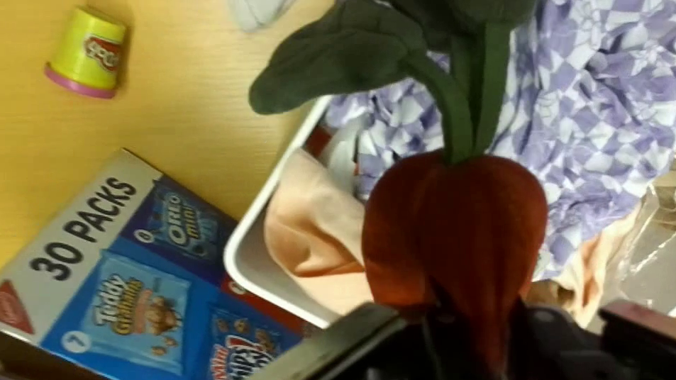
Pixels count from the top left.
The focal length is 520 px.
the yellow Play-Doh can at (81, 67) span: 6.0 cm.
